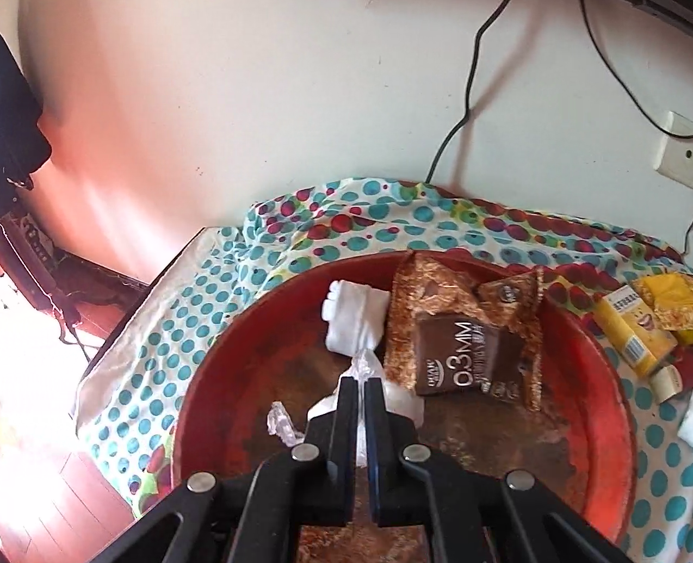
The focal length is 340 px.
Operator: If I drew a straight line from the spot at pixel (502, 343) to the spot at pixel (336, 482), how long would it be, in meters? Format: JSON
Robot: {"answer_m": 0.176}
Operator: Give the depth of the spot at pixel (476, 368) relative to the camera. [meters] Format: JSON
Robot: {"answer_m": 0.222}
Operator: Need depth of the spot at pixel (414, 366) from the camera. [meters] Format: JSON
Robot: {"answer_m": 0.234}
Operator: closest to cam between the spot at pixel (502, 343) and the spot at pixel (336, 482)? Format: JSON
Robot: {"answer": "spot at pixel (336, 482)"}
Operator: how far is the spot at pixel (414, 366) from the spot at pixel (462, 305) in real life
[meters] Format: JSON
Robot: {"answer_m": 0.056}
